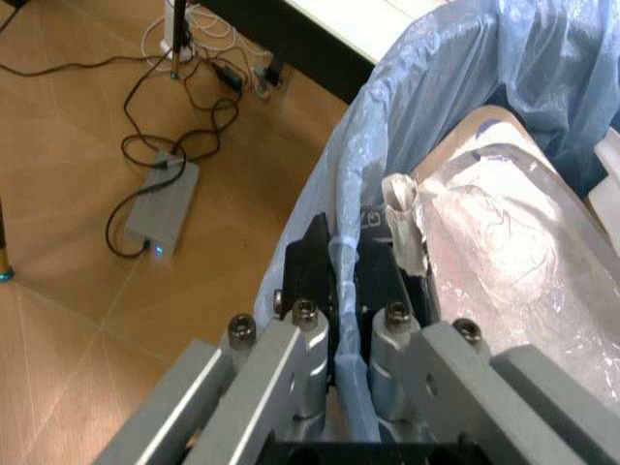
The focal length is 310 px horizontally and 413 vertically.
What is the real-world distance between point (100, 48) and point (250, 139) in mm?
597

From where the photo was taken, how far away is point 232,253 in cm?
101.7

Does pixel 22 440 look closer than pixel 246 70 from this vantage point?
Yes

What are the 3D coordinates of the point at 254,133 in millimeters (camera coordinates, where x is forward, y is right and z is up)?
(1282, -218, 308)

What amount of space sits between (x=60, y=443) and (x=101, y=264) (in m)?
0.33

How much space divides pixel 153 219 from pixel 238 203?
286 mm

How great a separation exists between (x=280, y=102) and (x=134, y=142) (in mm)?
636

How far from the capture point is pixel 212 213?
3.440ft

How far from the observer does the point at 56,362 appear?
721mm

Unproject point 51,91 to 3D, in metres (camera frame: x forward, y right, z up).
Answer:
(1.009, -0.828, 0.346)

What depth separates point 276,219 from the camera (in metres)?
1.14

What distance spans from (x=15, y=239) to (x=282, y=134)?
90.2cm

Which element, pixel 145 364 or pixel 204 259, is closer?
pixel 145 364

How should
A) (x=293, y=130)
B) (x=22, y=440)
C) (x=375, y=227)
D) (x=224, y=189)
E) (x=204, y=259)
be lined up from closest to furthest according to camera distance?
(x=375, y=227) < (x=22, y=440) < (x=204, y=259) < (x=224, y=189) < (x=293, y=130)

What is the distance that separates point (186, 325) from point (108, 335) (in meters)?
0.18

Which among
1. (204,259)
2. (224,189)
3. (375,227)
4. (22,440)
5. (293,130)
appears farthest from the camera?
(293,130)

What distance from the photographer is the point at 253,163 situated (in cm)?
121.2

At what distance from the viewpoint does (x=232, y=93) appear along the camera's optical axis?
1328 mm

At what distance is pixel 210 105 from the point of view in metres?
1.25

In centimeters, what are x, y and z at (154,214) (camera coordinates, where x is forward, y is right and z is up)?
(92.5, -45.3, 4.3)

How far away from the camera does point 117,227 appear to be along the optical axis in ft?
2.96

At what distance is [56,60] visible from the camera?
106.4cm

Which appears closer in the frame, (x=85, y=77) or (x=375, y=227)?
(x=375, y=227)
